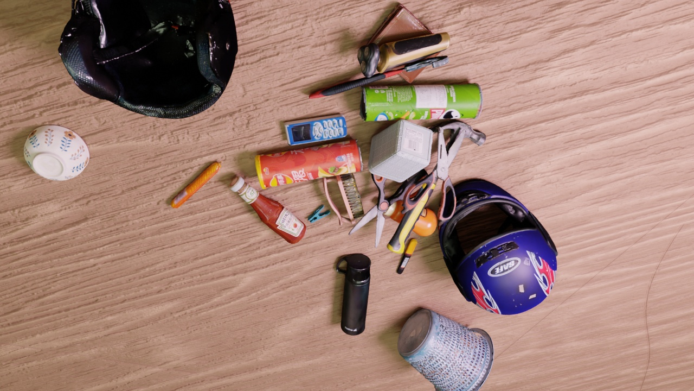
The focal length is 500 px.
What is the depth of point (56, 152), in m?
0.93
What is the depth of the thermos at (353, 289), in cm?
130.5
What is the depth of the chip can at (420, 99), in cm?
98.6
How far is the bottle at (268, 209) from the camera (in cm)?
110.3
